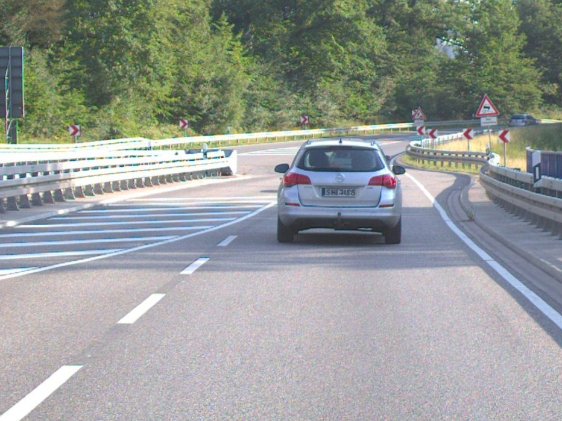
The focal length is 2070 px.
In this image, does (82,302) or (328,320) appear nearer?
(328,320)

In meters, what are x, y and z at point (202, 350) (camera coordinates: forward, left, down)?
(14.71, 0.56, 0.98)

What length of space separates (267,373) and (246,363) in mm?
436

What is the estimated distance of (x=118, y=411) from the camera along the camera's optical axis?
1141 cm

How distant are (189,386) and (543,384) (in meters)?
2.24

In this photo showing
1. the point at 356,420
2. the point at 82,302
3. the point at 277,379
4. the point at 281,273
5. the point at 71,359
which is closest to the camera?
the point at 356,420

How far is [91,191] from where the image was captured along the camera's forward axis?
45.5 m

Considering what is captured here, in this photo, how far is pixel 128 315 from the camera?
17.4 meters

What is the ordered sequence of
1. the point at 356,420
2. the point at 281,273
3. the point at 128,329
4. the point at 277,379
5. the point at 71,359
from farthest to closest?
the point at 281,273 → the point at 128,329 → the point at 71,359 → the point at 277,379 → the point at 356,420

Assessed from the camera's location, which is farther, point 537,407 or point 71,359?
point 71,359

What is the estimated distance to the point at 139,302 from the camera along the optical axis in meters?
18.9

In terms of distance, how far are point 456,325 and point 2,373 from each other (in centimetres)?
486

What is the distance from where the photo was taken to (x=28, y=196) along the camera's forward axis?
3670 centimetres

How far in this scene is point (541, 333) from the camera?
1614cm

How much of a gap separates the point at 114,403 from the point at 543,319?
260 inches

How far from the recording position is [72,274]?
22509 millimetres

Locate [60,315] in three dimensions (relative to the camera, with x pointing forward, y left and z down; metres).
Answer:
(17.40, 1.84, 0.87)

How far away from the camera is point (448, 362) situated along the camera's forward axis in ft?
45.9

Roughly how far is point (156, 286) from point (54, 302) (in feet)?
6.53

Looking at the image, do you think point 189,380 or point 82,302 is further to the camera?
point 82,302

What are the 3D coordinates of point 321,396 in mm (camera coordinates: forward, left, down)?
(12151, -234, 1087)

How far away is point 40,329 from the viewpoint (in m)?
16.1

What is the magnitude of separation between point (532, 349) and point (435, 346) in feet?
2.39
